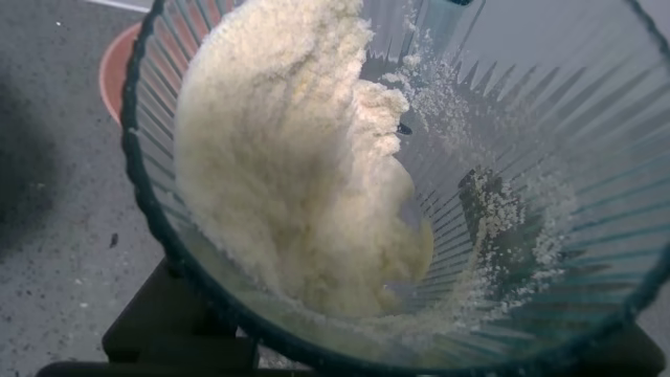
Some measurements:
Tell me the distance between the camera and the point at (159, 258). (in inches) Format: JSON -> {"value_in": 9.9}
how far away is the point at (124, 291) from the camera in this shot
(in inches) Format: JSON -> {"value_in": 9.2}
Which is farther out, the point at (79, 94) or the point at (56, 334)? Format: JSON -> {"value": "point at (79, 94)"}
